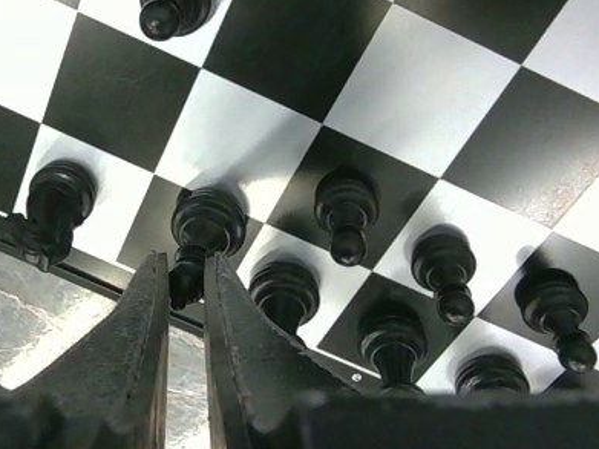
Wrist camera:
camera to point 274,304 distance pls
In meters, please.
0.175 m
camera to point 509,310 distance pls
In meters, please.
0.188 m
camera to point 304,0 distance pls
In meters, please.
0.144 m
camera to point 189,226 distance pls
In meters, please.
0.166 m
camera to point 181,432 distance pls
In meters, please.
0.245 m
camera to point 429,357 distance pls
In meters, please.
0.199 m
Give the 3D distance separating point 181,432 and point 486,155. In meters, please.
0.152 m
